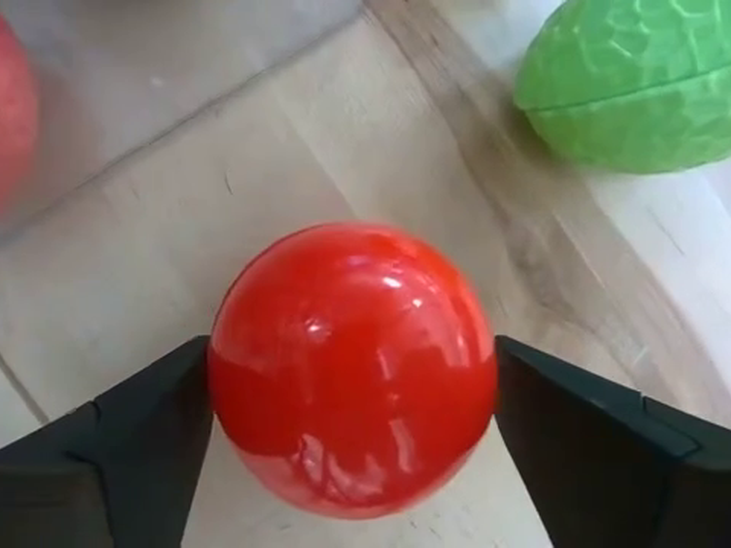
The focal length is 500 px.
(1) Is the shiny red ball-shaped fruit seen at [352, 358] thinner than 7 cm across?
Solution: yes
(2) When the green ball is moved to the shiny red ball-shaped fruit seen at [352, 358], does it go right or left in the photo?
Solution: left
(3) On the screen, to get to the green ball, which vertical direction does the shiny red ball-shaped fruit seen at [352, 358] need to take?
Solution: up
